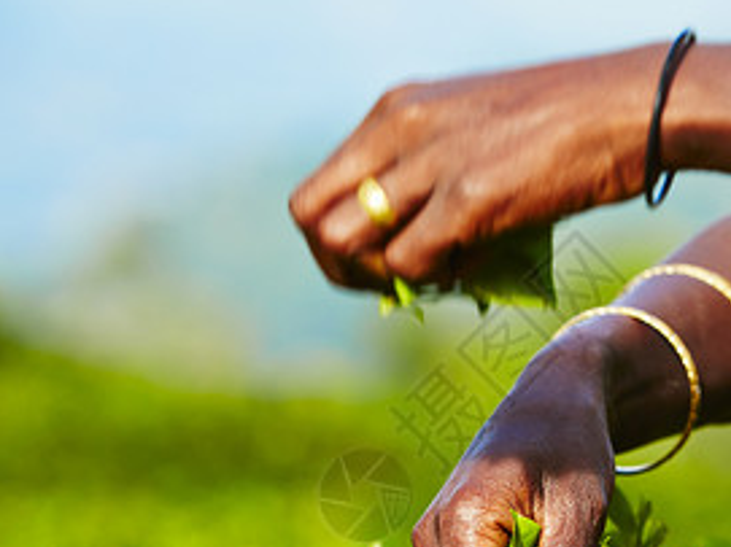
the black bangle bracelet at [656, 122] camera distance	59.8 cm.
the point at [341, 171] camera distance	61.3 cm.
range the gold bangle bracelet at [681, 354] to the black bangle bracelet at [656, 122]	22.6 cm.
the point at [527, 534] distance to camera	66.6 cm.
